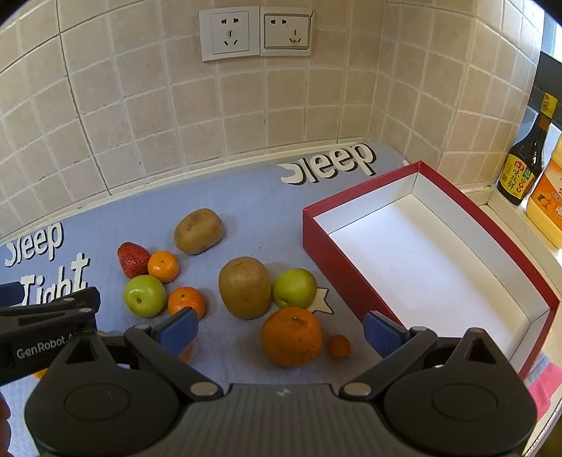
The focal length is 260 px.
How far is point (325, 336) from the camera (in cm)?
26.6
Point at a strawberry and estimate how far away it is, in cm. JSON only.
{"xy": [131, 257], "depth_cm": 28.9}
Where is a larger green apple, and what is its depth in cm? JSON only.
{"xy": [144, 295], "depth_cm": 25.2}
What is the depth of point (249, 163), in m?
0.447
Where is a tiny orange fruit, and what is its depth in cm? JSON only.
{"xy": [338, 345], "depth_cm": 24.6}
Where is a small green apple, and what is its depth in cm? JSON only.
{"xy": [294, 288], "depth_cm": 26.5}
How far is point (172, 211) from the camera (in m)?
0.380
